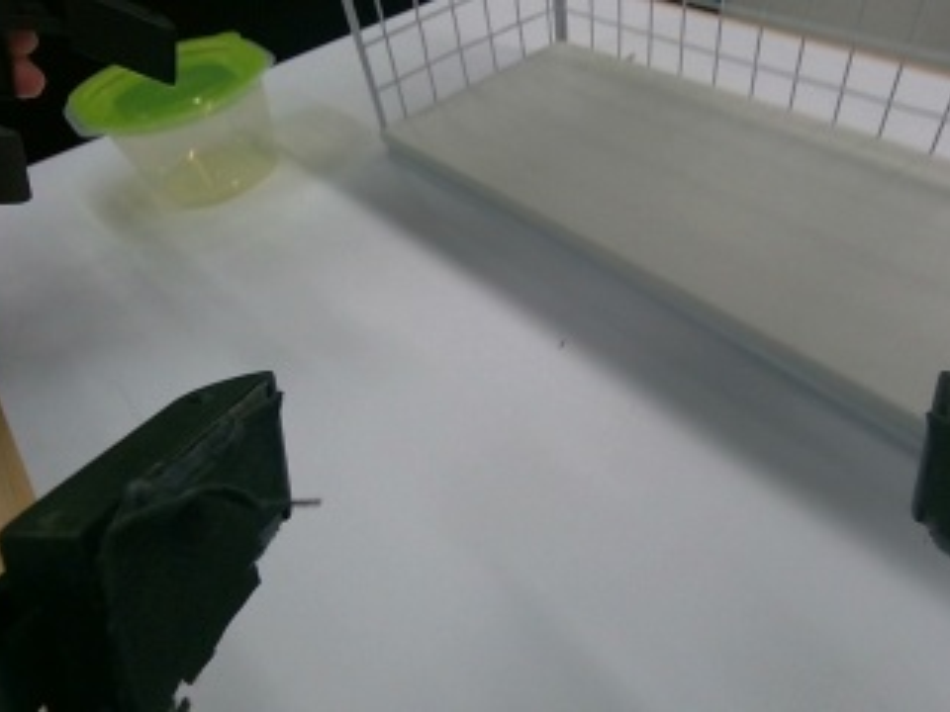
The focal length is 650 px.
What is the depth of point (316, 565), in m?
0.219
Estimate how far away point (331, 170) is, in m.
0.387
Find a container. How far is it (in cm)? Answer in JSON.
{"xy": [191, 126], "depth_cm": 33.8}
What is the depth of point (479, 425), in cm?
25.0
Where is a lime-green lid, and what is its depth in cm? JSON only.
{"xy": [120, 102], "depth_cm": 34.4}
